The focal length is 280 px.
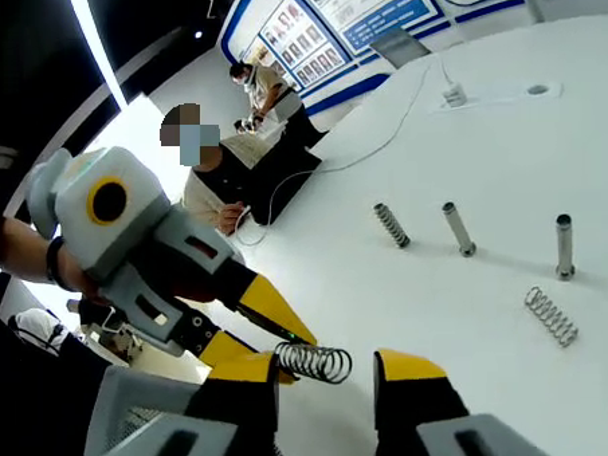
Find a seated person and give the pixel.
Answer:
(214,177)

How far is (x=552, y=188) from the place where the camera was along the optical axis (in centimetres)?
19.1

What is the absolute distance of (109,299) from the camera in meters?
0.138

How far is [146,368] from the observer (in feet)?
8.113

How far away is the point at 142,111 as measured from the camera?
144.26 inches

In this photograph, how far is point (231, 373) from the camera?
0.288ft

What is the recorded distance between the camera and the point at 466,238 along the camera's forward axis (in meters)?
0.215

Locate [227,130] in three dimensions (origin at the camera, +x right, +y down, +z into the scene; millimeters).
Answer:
(-1293, -1601, 4379)

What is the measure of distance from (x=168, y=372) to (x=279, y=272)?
238.8 cm

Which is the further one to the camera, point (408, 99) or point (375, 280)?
point (408, 99)

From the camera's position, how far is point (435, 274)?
237 mm

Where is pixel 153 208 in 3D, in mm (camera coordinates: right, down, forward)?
(-94, -11, 158)

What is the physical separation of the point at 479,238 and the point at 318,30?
3.121 m

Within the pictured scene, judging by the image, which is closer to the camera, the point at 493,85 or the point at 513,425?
the point at 513,425

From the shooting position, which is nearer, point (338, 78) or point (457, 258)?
point (457, 258)

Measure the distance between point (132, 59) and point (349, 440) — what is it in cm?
427.6

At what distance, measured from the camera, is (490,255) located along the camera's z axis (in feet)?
0.674

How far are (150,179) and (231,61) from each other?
16.633 feet
